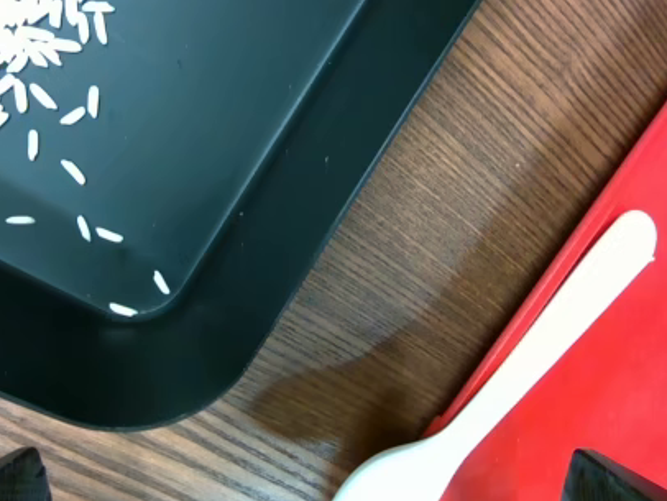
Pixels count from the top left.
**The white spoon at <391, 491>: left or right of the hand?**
right

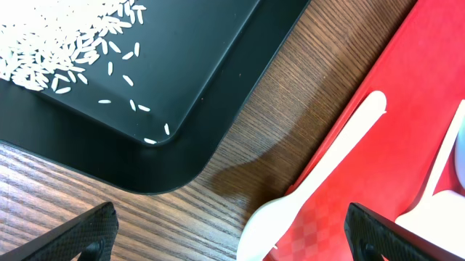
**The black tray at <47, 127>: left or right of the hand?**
left

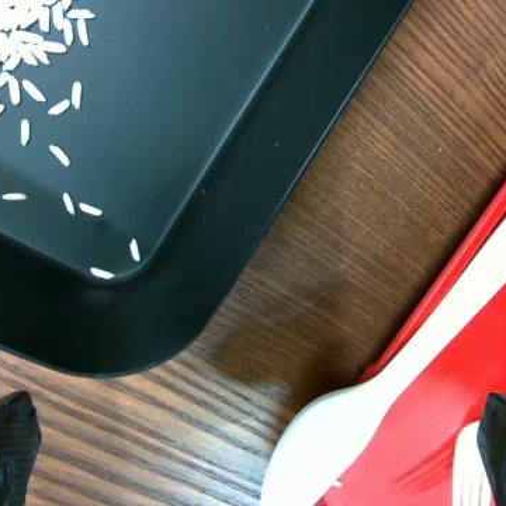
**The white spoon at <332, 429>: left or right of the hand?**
right

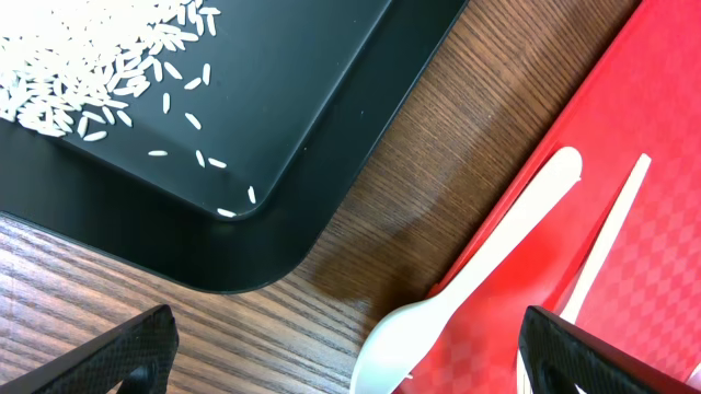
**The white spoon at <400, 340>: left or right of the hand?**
right

